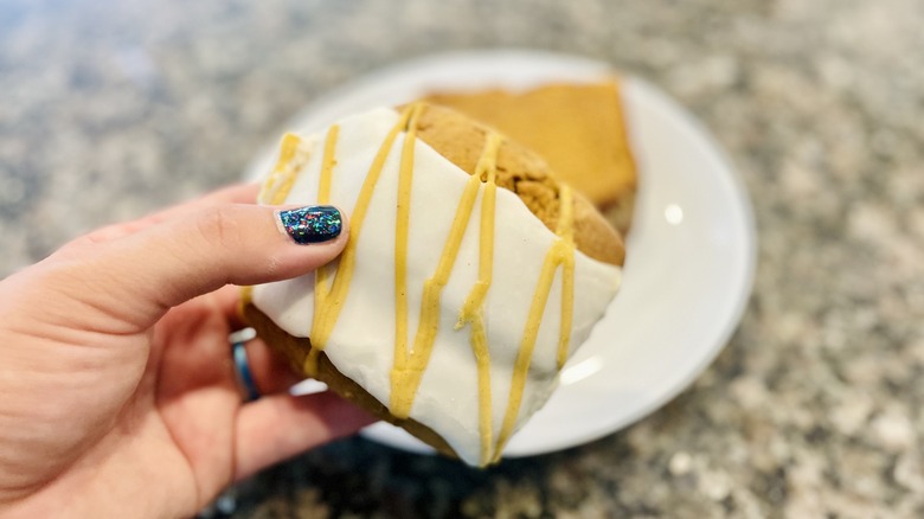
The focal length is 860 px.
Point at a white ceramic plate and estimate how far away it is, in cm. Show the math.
Position in the image: (658, 264)
Edge pixels: (469, 55), (700, 371)
Span in pixels = sqrt((700 - 469)^2 + (371 - 55)^2) = 391 px
Physical span ≈ 12.9 cm
Distance = focal length * physical span / span in pixels = 860 * 12.9 / 391 = 28.4 cm
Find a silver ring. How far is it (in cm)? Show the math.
Position in the image: (243, 363)
Edge pixels: (239, 330), (249, 401)
Span in pixels = sqrt((249 - 239)^2 + (401 - 330)^2) = 72 px
Physical span ≈ 2.0 cm
Distance = focal length * physical span / span in pixels = 860 * 2.0 / 72 = 23.9 cm
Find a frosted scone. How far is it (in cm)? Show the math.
Position in the image: (438, 274)
Edge pixels: (289, 135), (552, 388)
Span in pixels = sqrt((552 - 289)^2 + (388 - 135)^2) = 365 px
Physical span ≈ 8.2 cm
Distance = focal length * physical span / span in pixels = 860 * 8.2 / 365 = 19.3 cm
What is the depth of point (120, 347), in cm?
19.7
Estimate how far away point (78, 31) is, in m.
0.39
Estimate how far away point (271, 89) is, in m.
0.37
